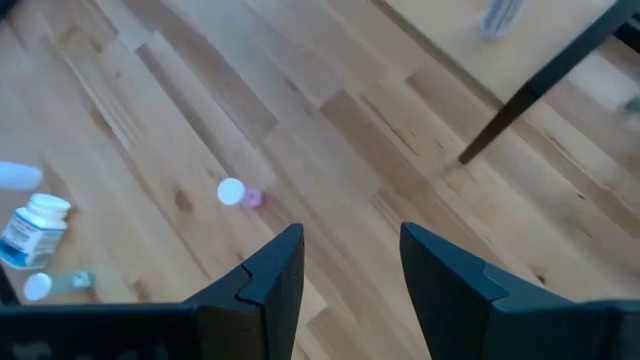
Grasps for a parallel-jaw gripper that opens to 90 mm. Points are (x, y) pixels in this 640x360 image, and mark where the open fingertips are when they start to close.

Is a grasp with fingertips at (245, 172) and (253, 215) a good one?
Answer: Yes

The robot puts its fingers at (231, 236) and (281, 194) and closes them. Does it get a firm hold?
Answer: No

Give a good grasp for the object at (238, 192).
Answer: [[236, 215], [249, 174]]

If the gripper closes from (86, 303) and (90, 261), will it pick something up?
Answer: No

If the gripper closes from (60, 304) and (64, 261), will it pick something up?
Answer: Yes

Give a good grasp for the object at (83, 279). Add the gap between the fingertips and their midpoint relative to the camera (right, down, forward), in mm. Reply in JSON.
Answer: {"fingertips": [[59, 303], [60, 262]], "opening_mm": 46, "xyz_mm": [-306, 117, 368]}

